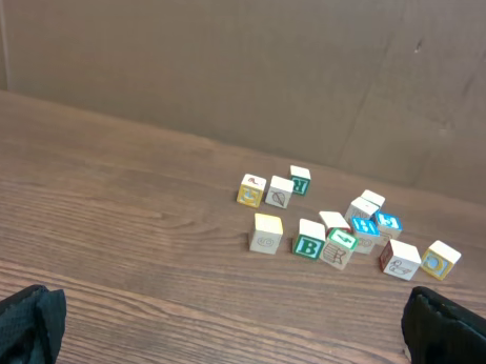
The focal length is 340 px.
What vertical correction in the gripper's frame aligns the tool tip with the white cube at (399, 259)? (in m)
0.169 m down
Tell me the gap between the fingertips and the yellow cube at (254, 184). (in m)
approx. 0.359 m
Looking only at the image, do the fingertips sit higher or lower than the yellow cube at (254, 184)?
lower
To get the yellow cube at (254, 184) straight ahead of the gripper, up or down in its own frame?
down
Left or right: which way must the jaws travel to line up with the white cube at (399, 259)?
right
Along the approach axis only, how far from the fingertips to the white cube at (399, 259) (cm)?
approx. 23.4 cm
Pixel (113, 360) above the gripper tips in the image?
no
